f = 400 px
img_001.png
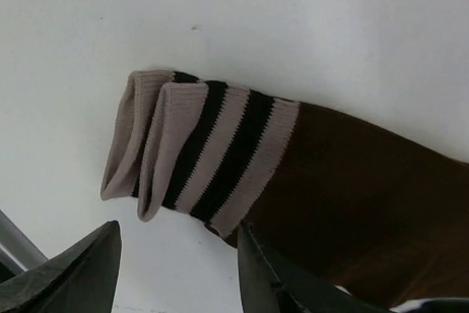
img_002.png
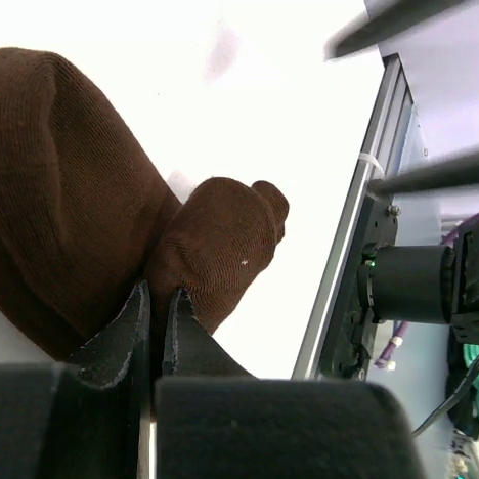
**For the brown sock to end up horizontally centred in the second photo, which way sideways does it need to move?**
right

